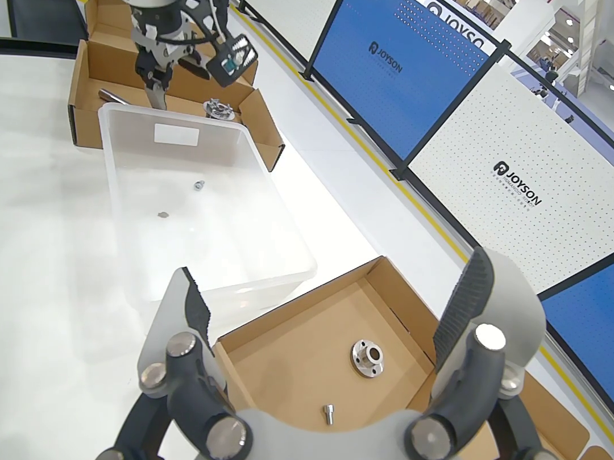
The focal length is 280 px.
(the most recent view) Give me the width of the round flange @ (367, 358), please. 1.8 inches
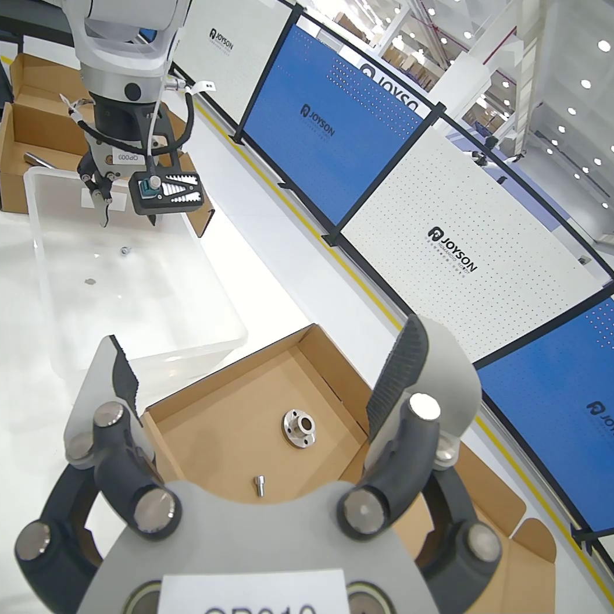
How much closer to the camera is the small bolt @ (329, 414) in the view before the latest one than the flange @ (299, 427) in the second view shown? 2.4 inches
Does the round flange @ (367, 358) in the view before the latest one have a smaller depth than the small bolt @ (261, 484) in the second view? no
